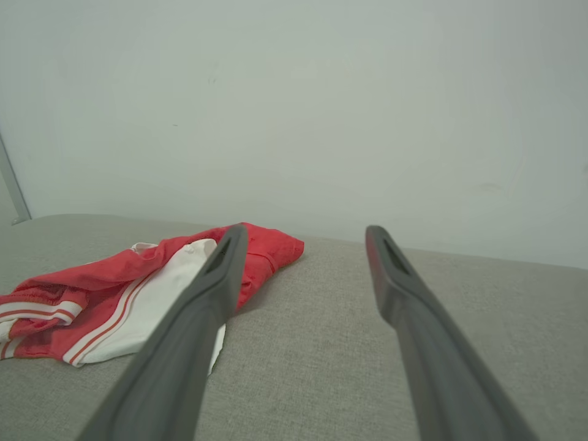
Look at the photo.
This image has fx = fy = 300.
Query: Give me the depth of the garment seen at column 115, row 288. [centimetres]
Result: approx. 31.4 cm
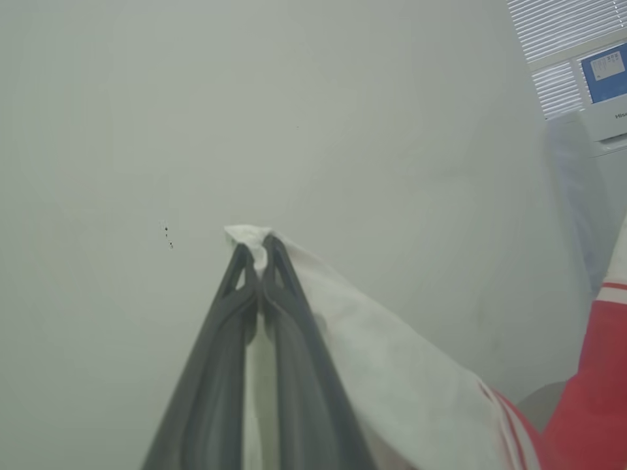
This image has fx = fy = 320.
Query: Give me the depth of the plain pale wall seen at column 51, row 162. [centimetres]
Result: approx. 41.5 cm
